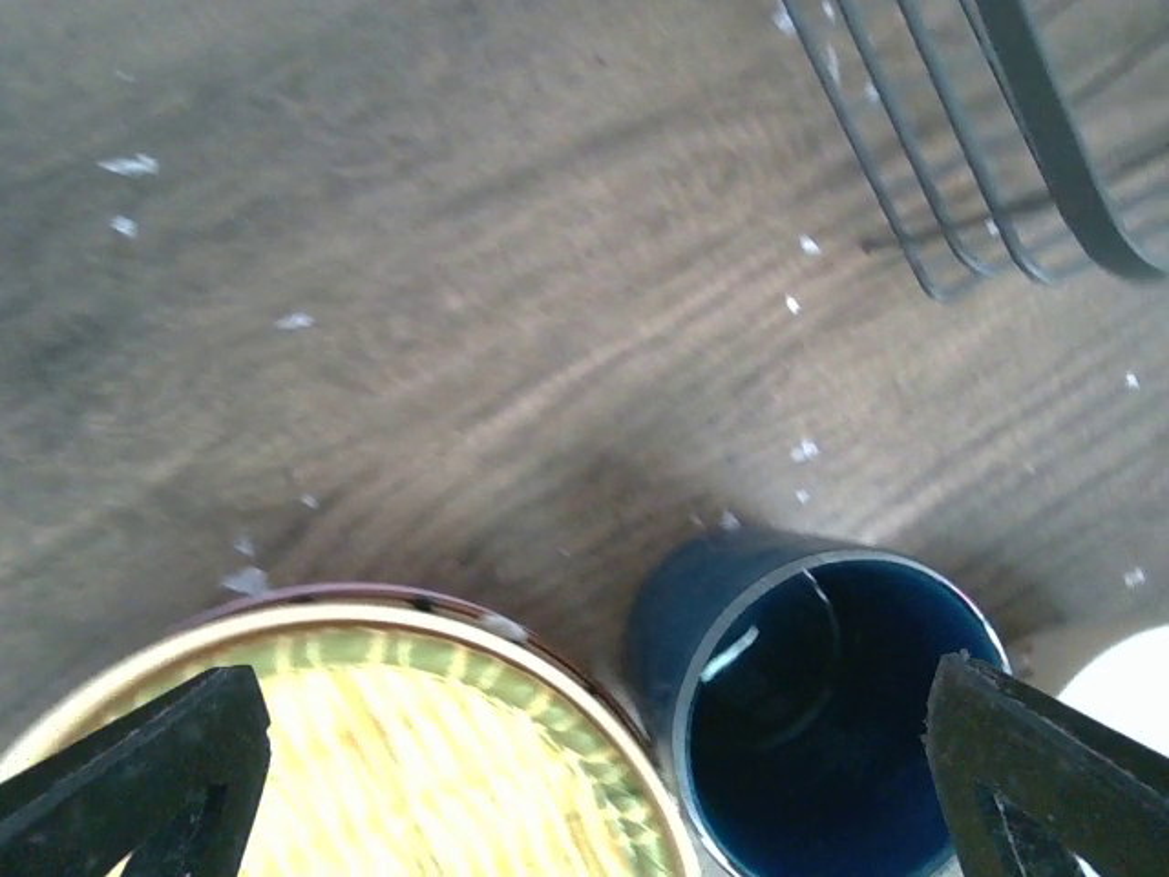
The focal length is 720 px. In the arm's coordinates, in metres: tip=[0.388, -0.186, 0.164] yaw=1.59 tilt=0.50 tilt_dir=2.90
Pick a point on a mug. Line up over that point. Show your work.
Mug: at (786, 653)
Where the gripper would land: (533, 567)
Offset right in the picture ≈ 0.088 m
Offset up in the picture ≈ -0.032 m
Picture right, in the arm's axes = (cos(yaw), sin(yaw)) = (cos(1.59), sin(1.59)) = (-0.019, 1.000)
Picture up, in the arm's axes = (-sin(yaw), cos(yaw)) = (-1.000, -0.019)
Move = offset right · picture right + offset up · picture up = 0.088 · (-0.019, 1.000) + (-0.032) · (-1.000, -0.019) = (0.030, 0.089) m
Target = tip + move = (0.388, -0.186) + (0.030, 0.089) = (0.418, -0.097) m
Length of the move = √(0.030² + 0.089²) = 0.094 m
Lined up already (within 0.02 m)? 0.094 ≥ 0.02, so no
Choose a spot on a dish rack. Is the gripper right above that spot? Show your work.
Dish rack: at (983, 136)
Where the gripper would land: (533, 567)
Offset right in the picture ≈ 0.172 m
Offset up in the picture ≈ 0.161 m
Picture right, in the arm's axes = (cos(yaw), sin(yaw)) = (cos(1.59), sin(1.59)) = (-0.019, 1.000)
Picture up, in the arm's axes = (-sin(yaw), cos(yaw)) = (-1.000, -0.019)
Move = offset right · picture right + offset up · picture up = 0.172 · (-0.019, 1.000) + 0.161 · (-1.000, -0.019) = (-0.164, 0.169) m
Target = tip + move = (0.388, -0.186) + (-0.164, 0.169) = (0.224, -0.017) m
Length of the move = √((-0.164)² + 0.169²) = 0.235 m
Lined up (within 0.02 m)? 0.235 ≥ 0.02, so no
